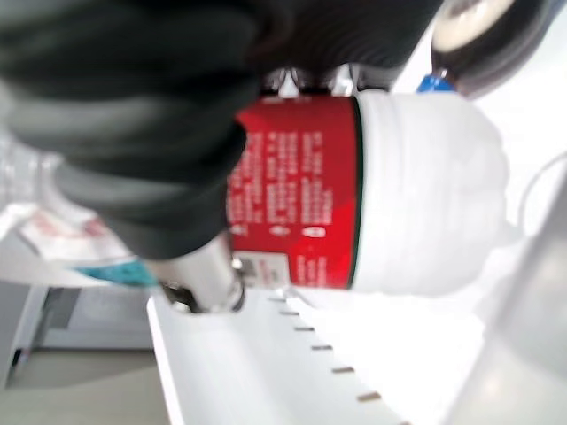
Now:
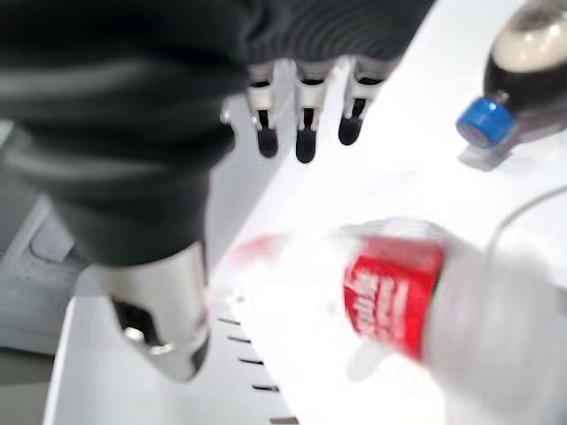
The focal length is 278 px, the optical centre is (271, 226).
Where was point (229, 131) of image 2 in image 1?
on the gripper
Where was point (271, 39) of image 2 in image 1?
on the gripper
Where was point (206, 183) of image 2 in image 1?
on the gripper
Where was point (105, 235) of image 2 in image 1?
on the gripper
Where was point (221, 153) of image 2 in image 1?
on the gripper
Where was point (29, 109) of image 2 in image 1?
on the gripper
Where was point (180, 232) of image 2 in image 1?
on the gripper
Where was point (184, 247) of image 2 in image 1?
on the gripper
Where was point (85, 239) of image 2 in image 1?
on the gripper
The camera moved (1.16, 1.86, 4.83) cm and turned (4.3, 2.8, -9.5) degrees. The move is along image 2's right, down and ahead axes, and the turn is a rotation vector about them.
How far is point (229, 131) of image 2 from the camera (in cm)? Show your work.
In image 1: it moves with the camera, so can't triangulate
Depth by eye: about 6.1 cm
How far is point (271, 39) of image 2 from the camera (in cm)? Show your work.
In image 1: it moves with the camera, so can't triangulate
Depth by eye: about 5.8 cm
